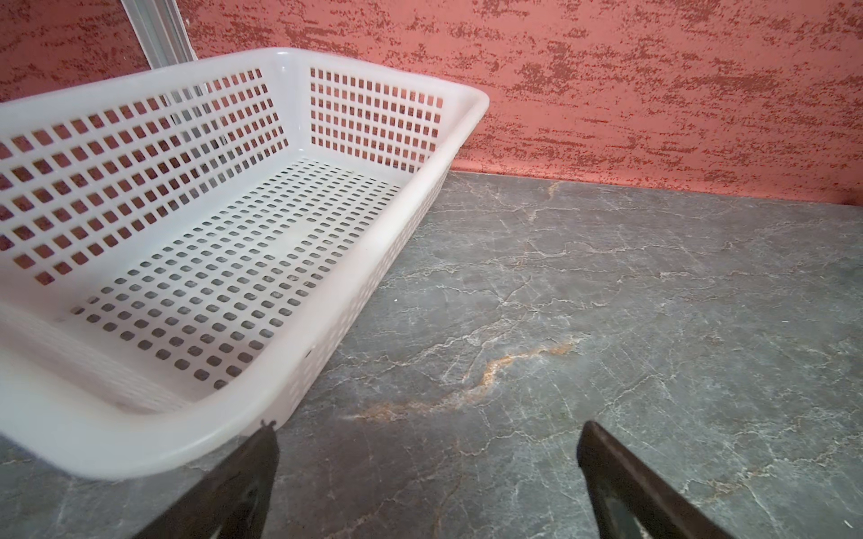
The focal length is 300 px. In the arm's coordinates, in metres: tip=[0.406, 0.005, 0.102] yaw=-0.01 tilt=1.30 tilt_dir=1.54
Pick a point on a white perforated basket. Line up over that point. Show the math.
White perforated basket: pixel (220, 193)
Going straight down, the gripper lands at: (409, 515)
Offset right in the image ≈ -0.201 m
Offset up in the image ≈ 0.241 m
Image right, in the arm's axes = (cos(yaw), sin(yaw)) = (cos(-0.01), sin(-0.01)) = (1.000, -0.010)
Image up, in the arm's axes = (-sin(yaw), cos(yaw)) = (0.010, 1.000)
Move = offset right × image right + offset up × image up = -0.201 × (1.000, -0.010) + 0.241 × (0.010, 1.000) = (-0.199, 0.243) m
Target = tip + move = (0.406, 0.005) + (-0.199, 0.243) = (0.207, 0.248) m
Distance to move = √((-0.199)² + 0.243²) = 0.314 m
Lined up before moving (within 0.02 m)? 0.314 ≥ 0.02, so no
